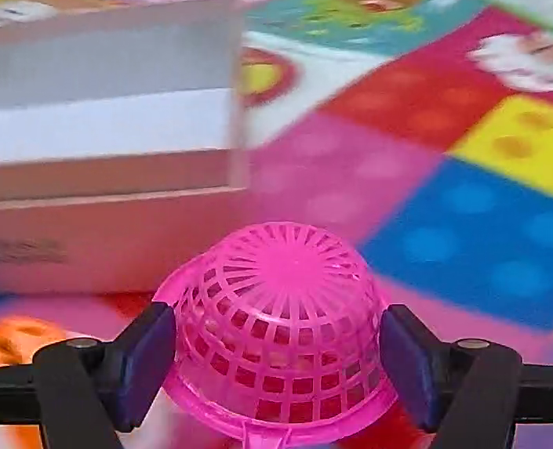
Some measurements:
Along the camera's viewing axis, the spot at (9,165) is 204 mm out.
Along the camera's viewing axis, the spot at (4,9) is 649 mm out.
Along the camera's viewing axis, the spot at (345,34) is 463 mm out.
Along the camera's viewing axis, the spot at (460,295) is 221 mm out.
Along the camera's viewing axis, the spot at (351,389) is 130 mm out.
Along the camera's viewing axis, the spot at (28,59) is 362 mm out.
